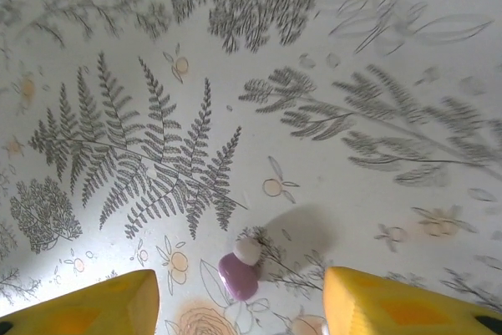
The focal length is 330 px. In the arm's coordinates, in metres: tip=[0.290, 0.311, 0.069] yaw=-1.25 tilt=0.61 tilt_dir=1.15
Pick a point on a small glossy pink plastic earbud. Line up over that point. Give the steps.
Small glossy pink plastic earbud: at (237, 269)
Where the gripper would land: (297, 237)
Error right in the image ≈ -0.022 m
Error up in the image ≈ -0.014 m
Image right, in the arm's axes = (cos(yaw), sin(yaw)) = (cos(-1.25), sin(-1.25)) = (0.315, -0.949)
Image up, in the arm's axes = (-sin(yaw), cos(yaw)) = (0.949, 0.315)
Move = error right · image right + error up · image up = -0.022 · (0.315, -0.949) + (-0.014) · (0.949, 0.315) = (-0.020, 0.016) m
Goal = tip + move = (0.290, 0.311) + (-0.020, 0.016) = (0.270, 0.327) m
Length of the move = √((-0.020)² + 0.016²) = 0.026 m
Lined up already (within 0.02 m)? 0.026 ≥ 0.02, so no
